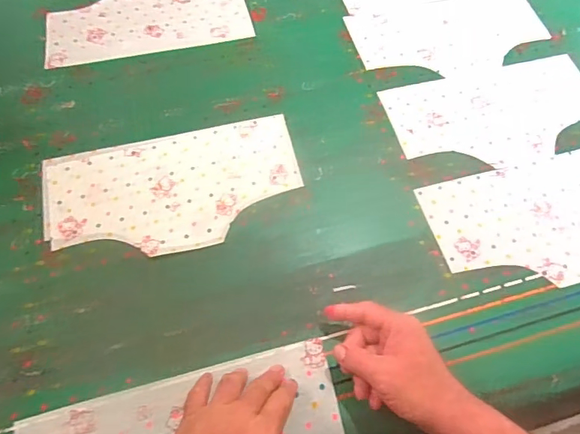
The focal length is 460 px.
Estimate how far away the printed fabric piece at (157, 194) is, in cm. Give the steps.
Edges: (42, 222), (300, 171)
Physical size: about 34.7 cm
Apparent size = sqrt((300 - 42)^2 + (222 - 171)^2) = 263 px
Distance from the camera = focal length * physical size / apparent size = 460 * 34.7 / 263 = 60.7 cm
